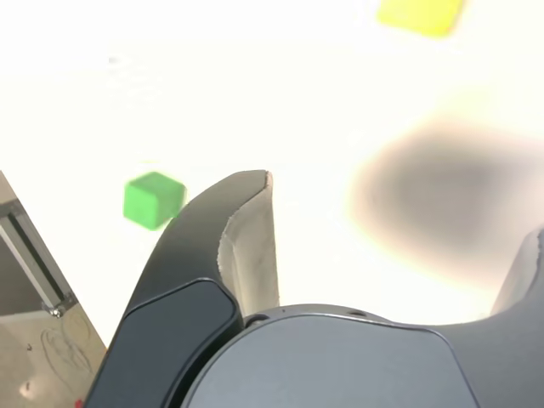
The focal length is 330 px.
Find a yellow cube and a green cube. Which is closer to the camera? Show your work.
Yellow cube: pixel (429, 17), depth ≈ 18.8 cm
Green cube: pixel (154, 195), depth ≈ 30.5 cm
Comparison: 18.8 < 30.5
Closer: yellow cube
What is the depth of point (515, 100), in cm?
21.0
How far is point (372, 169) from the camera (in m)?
0.261
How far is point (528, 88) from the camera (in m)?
0.206
